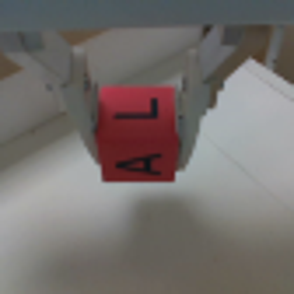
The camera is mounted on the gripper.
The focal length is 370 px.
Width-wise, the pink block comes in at 3.7 cm.
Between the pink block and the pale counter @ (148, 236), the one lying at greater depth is the pale counter.
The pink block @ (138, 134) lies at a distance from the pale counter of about 8.1 cm.
